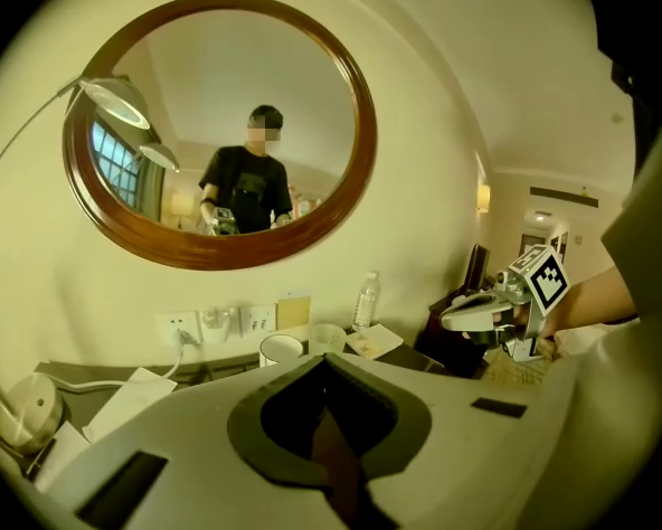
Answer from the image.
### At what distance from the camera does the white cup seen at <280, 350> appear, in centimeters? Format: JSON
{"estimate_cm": 29}

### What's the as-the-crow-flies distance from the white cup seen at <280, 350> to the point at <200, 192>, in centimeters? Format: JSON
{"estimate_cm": 34}

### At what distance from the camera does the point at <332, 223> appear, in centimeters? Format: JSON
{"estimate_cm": 43}

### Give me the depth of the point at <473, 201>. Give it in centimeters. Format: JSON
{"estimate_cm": 146}

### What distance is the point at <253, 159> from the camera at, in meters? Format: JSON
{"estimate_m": 0.30}

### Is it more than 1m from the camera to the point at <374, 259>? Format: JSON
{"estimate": false}

